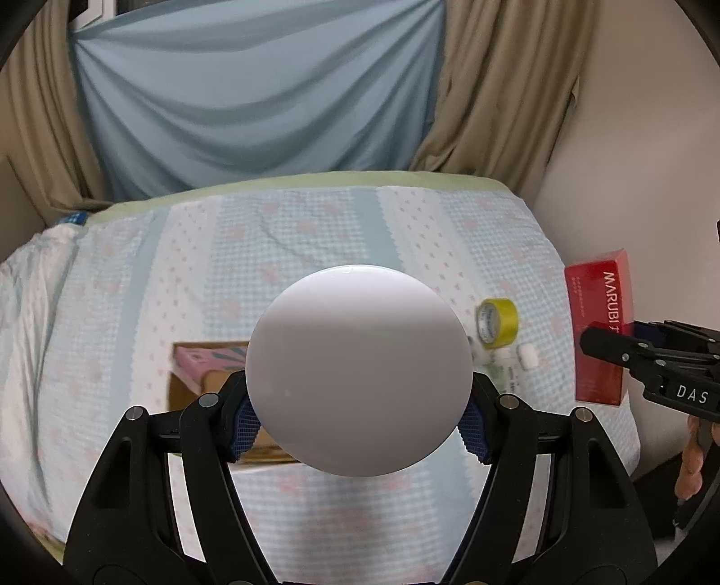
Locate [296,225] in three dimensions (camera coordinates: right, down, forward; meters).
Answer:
(-0.152, -0.132, 0.649)

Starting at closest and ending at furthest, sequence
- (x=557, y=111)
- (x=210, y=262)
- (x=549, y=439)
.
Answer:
(x=549, y=439) → (x=210, y=262) → (x=557, y=111)

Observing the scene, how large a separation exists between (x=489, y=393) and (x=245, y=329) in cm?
48.9

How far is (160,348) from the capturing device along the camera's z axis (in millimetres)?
436

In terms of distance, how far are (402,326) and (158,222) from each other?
0.818 meters

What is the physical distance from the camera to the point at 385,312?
0.272ft

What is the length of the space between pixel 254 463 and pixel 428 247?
23.21 inches

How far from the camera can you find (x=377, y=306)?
8.3 centimetres

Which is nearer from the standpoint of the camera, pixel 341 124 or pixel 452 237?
pixel 452 237

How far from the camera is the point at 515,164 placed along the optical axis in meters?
0.878

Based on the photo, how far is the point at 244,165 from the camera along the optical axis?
87.3cm

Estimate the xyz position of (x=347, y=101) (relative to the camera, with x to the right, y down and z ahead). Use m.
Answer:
(-0.039, -0.591, 0.777)

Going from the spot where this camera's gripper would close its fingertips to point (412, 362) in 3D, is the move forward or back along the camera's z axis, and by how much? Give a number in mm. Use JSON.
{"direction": "back", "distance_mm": 50}

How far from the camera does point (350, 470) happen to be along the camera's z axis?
7.5 centimetres

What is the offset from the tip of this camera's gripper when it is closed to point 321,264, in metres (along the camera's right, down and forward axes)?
(-0.081, -0.068, 0.465)

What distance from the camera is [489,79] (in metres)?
0.575

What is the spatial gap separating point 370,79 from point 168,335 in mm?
913

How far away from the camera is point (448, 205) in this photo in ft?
2.468

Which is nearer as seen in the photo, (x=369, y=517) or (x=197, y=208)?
(x=369, y=517)

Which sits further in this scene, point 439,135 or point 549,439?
point 439,135

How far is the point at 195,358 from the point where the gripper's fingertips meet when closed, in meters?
0.367

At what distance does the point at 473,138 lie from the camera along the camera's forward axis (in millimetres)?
744

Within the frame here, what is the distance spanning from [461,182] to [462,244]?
0.291 metres

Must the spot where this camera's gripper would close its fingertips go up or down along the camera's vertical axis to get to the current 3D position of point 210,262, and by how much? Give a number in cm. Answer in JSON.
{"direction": "up", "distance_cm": 7.5}

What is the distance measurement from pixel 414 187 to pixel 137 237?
2.695 ft

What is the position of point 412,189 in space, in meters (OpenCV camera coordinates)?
(0.155, -0.266, 0.771)

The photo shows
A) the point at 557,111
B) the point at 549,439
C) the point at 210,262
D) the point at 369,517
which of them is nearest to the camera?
the point at 549,439
